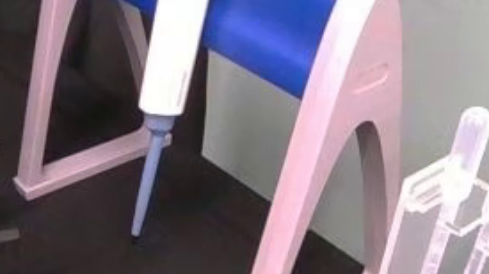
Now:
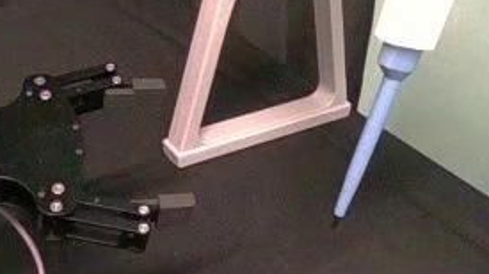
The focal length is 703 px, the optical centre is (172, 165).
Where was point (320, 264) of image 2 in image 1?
[136, 270]
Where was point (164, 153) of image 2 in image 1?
[15, 189]
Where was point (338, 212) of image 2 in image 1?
[134, 233]
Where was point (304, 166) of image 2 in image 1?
[131, 191]
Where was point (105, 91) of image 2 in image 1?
out of view
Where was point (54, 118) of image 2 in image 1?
out of view
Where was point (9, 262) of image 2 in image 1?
out of view
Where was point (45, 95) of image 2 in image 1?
out of view
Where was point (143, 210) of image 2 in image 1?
out of view
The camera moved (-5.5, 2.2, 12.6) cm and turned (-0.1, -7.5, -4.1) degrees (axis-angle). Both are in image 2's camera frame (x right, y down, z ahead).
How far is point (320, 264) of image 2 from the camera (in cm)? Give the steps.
In image 1: (136, 270)
Lens distortion: small
Without the rotation = (136, 270) rotated by (0.1, 7.5, 4.1) degrees = (221, 269)
Parallax in x = 221 - 320 = -99 px
Pixels from centre = 221 - 172 = 49 px
Depth = (focal length * move right - pixels from centre * move ahead) / parallax = (703 * (-5.5) - 49 * 12.6) / (-99) = (-3866.5 - 617.4) / (-99) = -4483.9 / (-99) = 45.3 cm
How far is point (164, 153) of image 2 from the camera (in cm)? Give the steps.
In image 1: (15, 189)
Lens distortion: small
Without the rotation = (15, 189) rotated by (0.1, 7.5, 4.1) degrees = (108, 179)
Parallax in x = 108 - 164 = -56 px
Pixels from centre = 108 - 172 = -64 px
Depth = (focal length * move right - pixels from centre * move ahead) / parallax = (703 * (-5.5) - (-64) * 12.6) / (-56) = (-3866.5 - (-806.4)) / (-56) = -3060.1 / (-56) = 54.6 cm
